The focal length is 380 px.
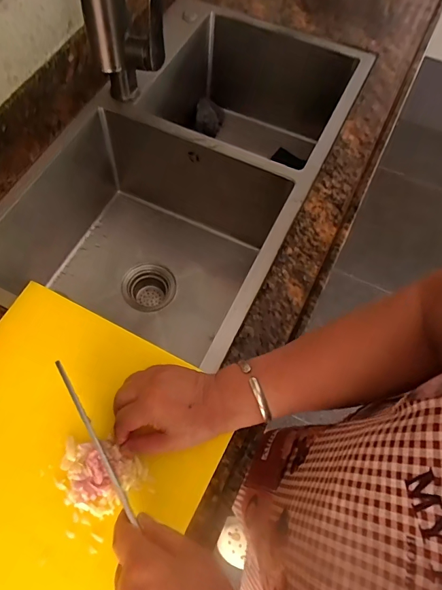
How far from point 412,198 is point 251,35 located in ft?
3.406

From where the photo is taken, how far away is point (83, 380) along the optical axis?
45.0 cm

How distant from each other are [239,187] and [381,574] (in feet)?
2.083

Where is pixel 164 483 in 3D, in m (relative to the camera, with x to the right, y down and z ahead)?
(-0.065, 0.217, 0.414)

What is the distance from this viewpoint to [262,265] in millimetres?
587

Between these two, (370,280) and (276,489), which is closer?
(276,489)

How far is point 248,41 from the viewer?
2.901 feet

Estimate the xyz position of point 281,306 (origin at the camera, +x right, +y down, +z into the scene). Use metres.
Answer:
(0.083, 0.020, 0.552)

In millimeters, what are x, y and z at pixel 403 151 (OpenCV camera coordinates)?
(779, -609, 1793)

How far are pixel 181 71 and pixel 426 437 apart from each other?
0.918m

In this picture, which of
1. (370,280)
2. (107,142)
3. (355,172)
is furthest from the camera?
(370,280)

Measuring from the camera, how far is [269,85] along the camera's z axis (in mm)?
1008

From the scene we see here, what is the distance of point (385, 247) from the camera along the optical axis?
149.3 cm

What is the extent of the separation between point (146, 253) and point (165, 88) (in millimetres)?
390

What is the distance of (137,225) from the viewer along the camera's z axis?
85.4 cm

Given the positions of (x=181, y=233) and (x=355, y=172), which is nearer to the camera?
(x=355, y=172)

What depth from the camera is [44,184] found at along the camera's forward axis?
742 mm

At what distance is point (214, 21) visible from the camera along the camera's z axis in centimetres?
84.8

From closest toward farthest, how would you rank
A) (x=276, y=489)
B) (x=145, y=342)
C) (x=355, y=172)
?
(x=276, y=489) < (x=145, y=342) < (x=355, y=172)

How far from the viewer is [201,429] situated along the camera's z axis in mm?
383

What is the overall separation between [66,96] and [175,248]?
1.108ft

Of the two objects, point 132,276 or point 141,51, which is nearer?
point 141,51

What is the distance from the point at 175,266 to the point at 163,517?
51.3cm
